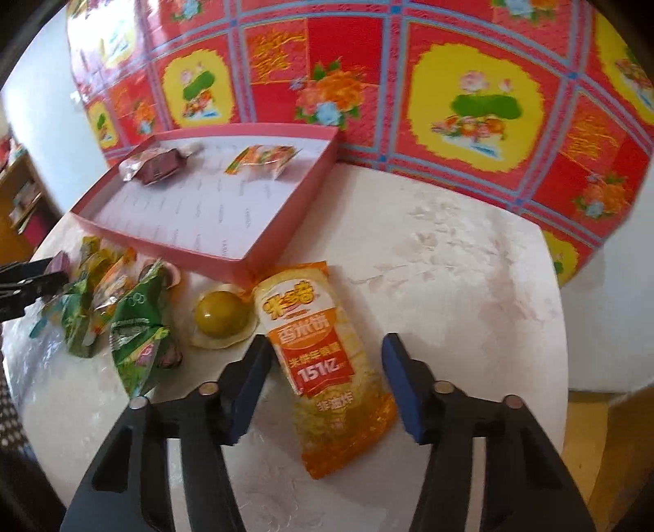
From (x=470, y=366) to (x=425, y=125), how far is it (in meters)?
0.186

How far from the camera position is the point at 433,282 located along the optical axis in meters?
0.142

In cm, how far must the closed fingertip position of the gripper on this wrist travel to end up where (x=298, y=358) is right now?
3.1

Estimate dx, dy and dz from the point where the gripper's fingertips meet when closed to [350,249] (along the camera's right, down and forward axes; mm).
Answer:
(14, -52, 32)

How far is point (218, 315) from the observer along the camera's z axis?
0.117 m

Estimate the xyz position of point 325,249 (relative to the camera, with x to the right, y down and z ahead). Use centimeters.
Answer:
(-0.1, -1.6, 16.2)

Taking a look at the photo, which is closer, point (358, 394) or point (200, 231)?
point (358, 394)

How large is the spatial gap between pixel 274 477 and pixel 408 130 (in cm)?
25.7

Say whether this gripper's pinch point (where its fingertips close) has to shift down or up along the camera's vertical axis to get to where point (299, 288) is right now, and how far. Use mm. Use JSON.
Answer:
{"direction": "up", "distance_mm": 30}

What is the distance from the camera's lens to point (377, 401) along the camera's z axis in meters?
0.097

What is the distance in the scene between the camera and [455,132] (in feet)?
0.546

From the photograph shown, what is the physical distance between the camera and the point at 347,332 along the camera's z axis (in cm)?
10.9

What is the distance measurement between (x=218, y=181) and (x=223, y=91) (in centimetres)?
10.8

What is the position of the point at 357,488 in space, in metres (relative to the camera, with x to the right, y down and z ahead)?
(0.013, 0.095, 0.081)

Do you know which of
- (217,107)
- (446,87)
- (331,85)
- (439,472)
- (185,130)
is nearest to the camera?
(439,472)

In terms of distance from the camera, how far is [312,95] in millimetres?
186

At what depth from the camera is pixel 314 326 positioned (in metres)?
0.108

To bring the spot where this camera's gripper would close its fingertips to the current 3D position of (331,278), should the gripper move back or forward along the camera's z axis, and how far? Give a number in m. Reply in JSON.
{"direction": "forward", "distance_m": 0.019}

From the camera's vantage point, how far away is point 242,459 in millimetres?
89

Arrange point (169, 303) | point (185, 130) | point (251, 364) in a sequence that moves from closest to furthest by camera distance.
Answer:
point (251, 364) < point (169, 303) < point (185, 130)

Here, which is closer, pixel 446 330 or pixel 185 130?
pixel 446 330

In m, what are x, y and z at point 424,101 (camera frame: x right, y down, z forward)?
(0.078, -0.140, 0.157)

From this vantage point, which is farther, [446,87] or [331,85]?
[331,85]

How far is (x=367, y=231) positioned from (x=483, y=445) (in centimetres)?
15.1

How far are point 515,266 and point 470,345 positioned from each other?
0.081 metres

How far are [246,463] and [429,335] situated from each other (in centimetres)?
11.3

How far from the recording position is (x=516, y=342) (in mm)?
117
